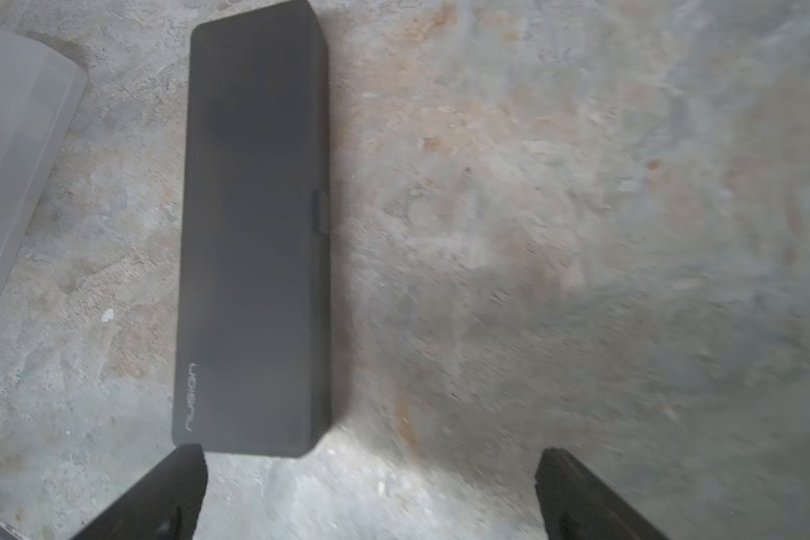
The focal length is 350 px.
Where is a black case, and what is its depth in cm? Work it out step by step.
Position in the image: (251, 390)
Edges: (250, 453), (269, 6)
Apparent span = sqrt((269 - 250)^2 + (453 - 6)^2) = 447 px
Physical span: about 19.7 cm
Depth = focal length * physical span / apparent span = 350 * 19.7 / 447 = 15.4 cm
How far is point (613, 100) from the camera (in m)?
0.15
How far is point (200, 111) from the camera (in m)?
0.18
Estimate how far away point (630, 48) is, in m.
0.16
